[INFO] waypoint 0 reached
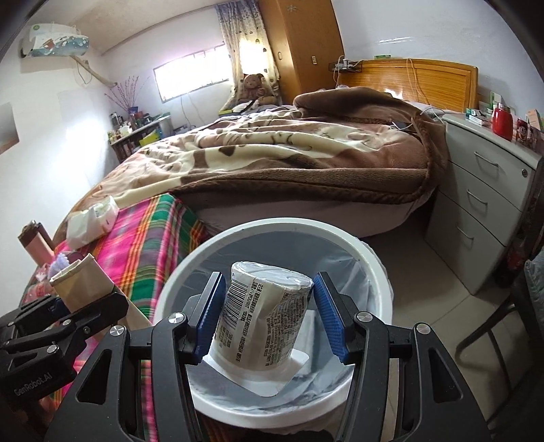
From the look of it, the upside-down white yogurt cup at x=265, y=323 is 9.0 cm from the camera.
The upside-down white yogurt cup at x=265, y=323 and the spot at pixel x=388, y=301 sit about 12.3 cm from each other.
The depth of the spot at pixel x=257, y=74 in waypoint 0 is 199.6 cm.
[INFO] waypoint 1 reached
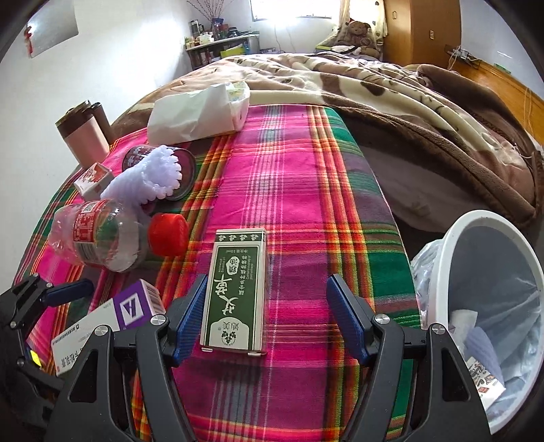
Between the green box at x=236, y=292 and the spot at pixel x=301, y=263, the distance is 5.4 cm.
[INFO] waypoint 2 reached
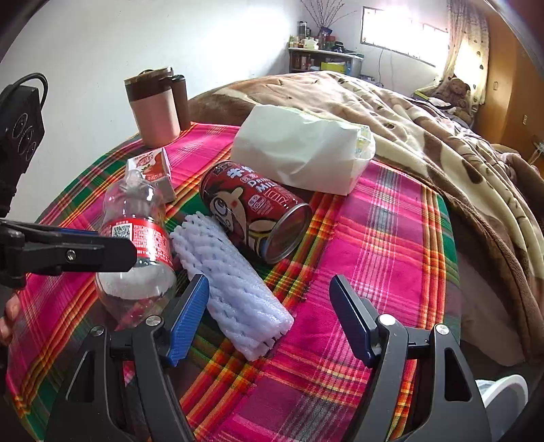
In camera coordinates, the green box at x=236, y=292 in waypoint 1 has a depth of 10.2 cm.
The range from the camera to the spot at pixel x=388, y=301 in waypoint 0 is 15.0 cm.
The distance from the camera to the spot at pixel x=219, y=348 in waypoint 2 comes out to 11.7 cm.
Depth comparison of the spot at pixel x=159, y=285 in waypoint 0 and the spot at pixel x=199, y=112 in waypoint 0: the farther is the spot at pixel x=199, y=112 in waypoint 0.
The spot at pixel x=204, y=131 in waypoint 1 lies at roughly 23.6 cm from the camera.
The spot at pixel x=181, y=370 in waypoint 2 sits 10.4 cm from the camera.
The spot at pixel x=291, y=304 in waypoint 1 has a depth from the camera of 12.3 cm.
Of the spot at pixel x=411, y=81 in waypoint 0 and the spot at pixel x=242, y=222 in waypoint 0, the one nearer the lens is the spot at pixel x=242, y=222 in waypoint 0.
